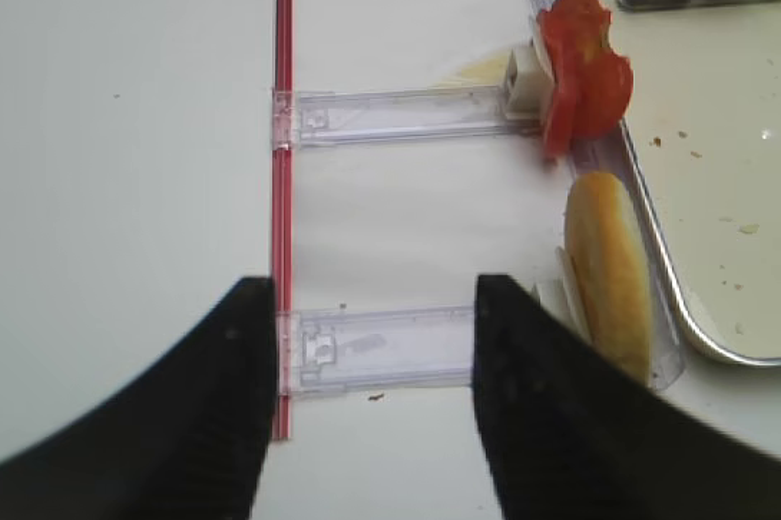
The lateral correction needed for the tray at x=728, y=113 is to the right.
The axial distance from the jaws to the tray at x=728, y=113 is 28.0 cm.
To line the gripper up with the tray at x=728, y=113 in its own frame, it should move 20.5 cm right and 5.0 cm down.
